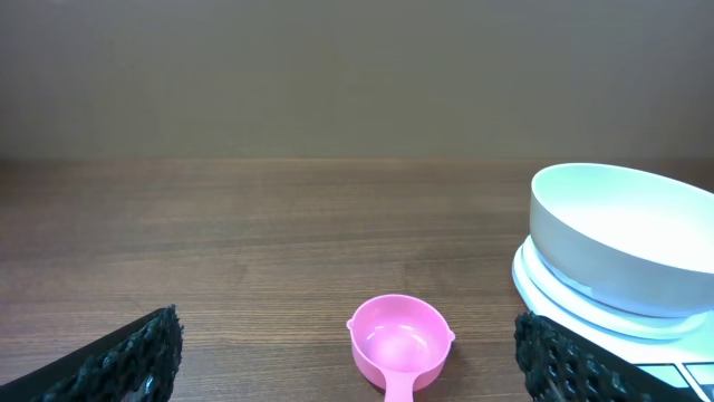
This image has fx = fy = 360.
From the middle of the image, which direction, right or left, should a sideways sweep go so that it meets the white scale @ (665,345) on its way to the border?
right
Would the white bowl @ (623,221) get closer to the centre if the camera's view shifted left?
no
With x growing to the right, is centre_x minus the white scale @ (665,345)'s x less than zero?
yes
